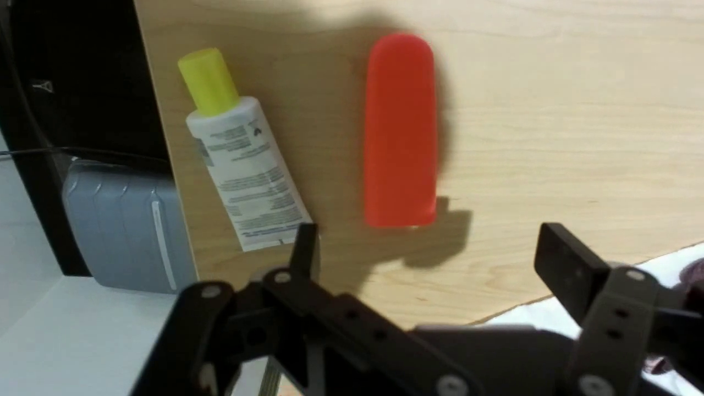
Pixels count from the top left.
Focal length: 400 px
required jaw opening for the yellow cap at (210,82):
2.1cm
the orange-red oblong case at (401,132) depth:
20.2cm
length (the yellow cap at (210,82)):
3.1cm
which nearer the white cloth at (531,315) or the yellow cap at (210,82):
the yellow cap
